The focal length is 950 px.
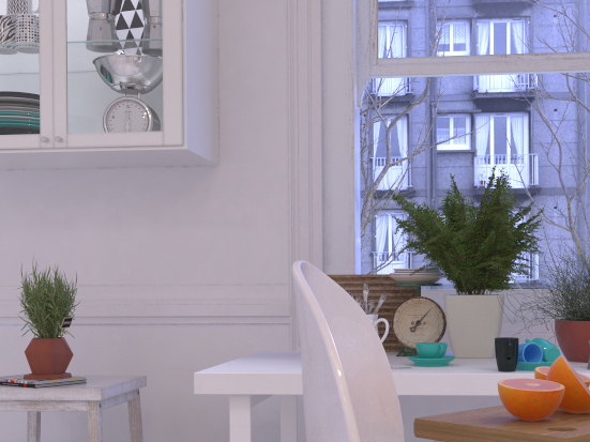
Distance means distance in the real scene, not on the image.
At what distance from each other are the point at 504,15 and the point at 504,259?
3.86 feet

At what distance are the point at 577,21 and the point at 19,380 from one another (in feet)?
7.08

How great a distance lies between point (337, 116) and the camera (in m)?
3.27

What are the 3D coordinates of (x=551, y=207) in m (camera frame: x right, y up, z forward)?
(1.74, 0.10, 6.34)

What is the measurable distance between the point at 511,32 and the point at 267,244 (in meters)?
1.12

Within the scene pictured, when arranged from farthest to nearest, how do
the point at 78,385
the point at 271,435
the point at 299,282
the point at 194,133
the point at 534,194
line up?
the point at 534,194, the point at 271,435, the point at 194,133, the point at 78,385, the point at 299,282

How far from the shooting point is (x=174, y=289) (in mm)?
3280

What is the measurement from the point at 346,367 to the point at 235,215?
2.23 meters

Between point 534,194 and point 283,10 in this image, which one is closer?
point 283,10

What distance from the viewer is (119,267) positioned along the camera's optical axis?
10.9ft

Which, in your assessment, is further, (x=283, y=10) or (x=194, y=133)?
(x=283, y=10)

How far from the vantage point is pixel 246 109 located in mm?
3286

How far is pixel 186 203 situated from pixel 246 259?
0.28 meters

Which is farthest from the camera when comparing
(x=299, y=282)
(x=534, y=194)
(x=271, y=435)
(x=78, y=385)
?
(x=534, y=194)

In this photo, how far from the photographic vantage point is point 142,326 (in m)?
3.29

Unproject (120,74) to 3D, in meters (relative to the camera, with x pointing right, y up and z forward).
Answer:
(-0.52, 0.44, 2.95)

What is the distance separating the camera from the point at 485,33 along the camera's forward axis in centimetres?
331

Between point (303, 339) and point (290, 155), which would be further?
point (290, 155)

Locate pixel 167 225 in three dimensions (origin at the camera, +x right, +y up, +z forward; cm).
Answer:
(-44, -2, 330)

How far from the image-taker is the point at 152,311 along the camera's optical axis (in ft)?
10.7

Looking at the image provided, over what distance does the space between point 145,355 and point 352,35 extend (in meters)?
1.30

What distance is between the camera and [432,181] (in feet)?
21.3

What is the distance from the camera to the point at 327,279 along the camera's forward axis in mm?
1041
